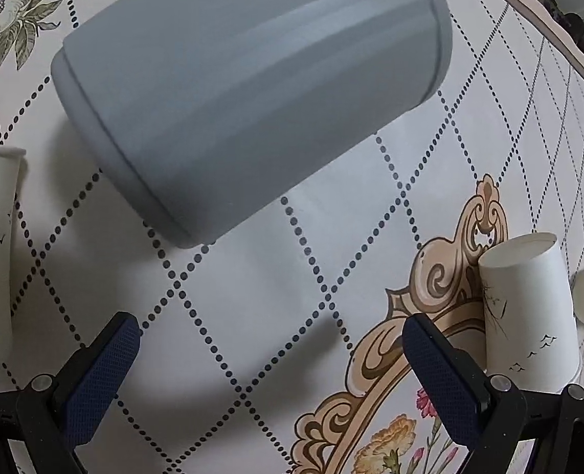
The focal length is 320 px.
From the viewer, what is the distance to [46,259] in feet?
0.372

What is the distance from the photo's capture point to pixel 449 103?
0.541 feet

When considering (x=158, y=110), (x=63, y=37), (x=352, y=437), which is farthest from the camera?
(x=352, y=437)

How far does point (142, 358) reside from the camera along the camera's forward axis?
128 mm

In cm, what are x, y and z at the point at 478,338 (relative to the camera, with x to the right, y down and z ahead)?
(13.0, 7.1, 18.3)

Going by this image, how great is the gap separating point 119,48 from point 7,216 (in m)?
0.085

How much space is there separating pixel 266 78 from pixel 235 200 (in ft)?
0.098

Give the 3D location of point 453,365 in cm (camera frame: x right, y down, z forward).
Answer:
(4.8, 3.8, 7.9)

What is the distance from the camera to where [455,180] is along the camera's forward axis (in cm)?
16.8

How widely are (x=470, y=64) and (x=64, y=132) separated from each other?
250 mm

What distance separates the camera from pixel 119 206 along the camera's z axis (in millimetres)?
122

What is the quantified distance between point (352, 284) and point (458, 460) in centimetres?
21.6

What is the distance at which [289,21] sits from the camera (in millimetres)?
59

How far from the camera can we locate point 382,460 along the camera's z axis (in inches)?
6.71

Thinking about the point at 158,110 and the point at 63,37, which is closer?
the point at 158,110

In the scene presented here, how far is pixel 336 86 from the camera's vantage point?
0.223 feet

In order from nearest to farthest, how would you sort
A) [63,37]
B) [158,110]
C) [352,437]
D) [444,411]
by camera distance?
1. [158,110]
2. [444,411]
3. [63,37]
4. [352,437]

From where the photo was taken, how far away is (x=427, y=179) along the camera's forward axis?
0.531ft

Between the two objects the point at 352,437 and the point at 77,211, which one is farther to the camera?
the point at 352,437

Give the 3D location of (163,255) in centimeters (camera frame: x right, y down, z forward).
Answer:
(-5.5, 0.8, 12.9)

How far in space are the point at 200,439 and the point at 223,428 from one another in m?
0.017

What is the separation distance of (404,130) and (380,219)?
0.168 feet

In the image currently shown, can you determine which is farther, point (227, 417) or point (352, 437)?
point (352, 437)
